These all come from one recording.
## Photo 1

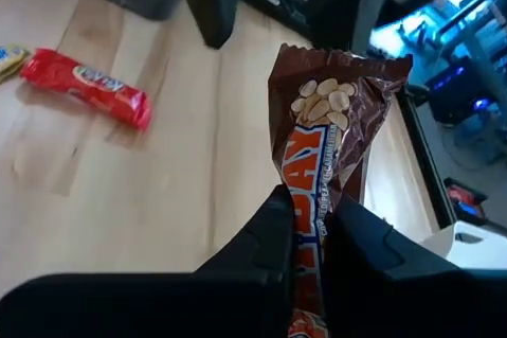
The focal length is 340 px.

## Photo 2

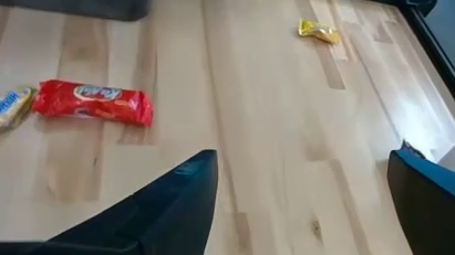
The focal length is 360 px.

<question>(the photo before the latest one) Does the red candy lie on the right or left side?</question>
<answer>left</answer>
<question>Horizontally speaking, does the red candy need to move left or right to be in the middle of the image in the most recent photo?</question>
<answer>right</answer>
